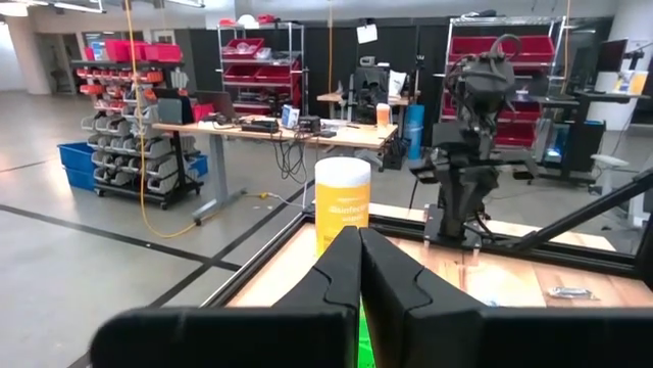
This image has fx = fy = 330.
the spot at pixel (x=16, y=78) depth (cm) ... 528
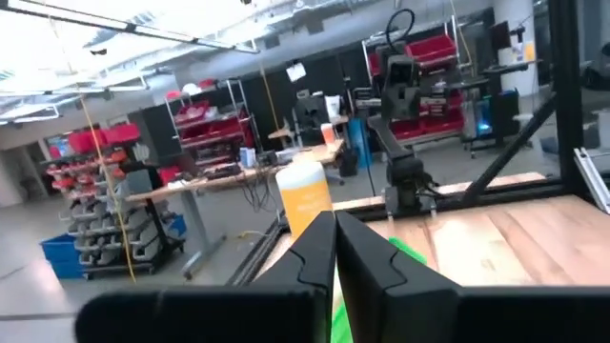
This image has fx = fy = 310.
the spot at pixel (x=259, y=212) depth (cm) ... 375
